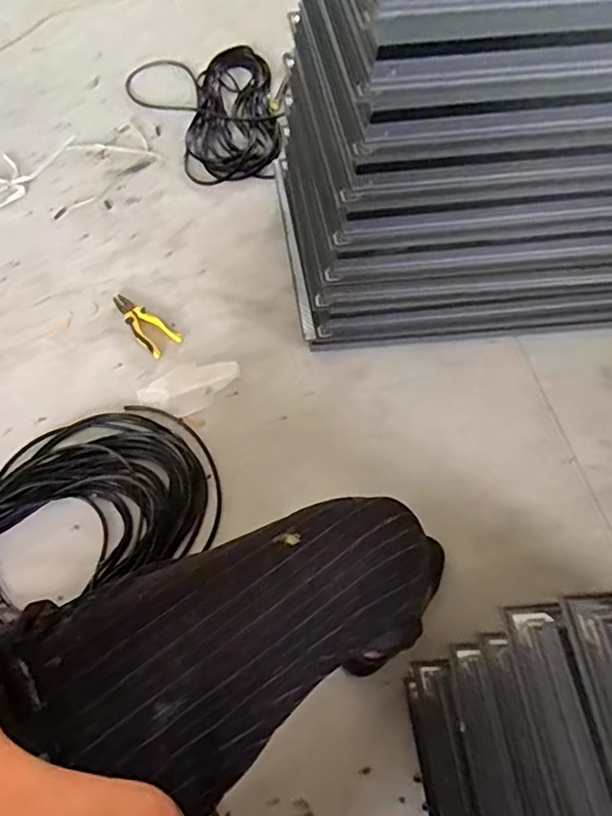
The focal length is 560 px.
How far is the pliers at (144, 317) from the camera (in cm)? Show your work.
Edge pixels: (113, 297), (161, 352)
Real span parallel to the image plane ≈ 16.0 cm
Span in the image = √((161 - 113)² + (352 - 297)²) = 73 px
Distance from the camera = focal length × real span / span in the image = 560 × 16.0 / 73 = 122.7 cm
